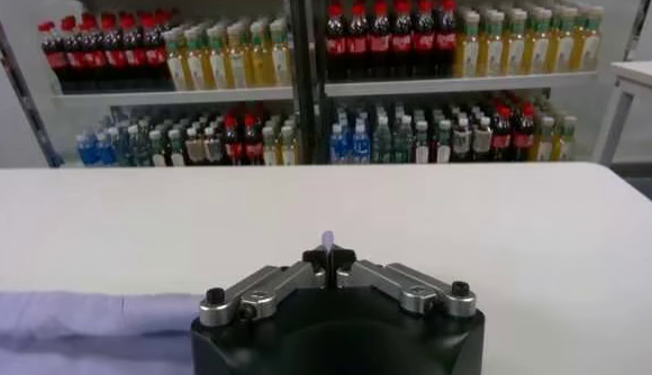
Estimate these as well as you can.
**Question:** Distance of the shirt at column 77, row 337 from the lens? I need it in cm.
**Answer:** Approximately 28.9 cm.

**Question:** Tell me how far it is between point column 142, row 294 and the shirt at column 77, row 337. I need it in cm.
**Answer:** It's about 5.3 cm.

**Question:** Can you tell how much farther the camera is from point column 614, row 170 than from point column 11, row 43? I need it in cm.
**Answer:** It's 74.1 cm deeper.

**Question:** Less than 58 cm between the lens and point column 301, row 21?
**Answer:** No

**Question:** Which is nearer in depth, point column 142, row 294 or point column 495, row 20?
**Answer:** That would be point column 142, row 294.

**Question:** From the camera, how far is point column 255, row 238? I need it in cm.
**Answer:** 38.9 cm.

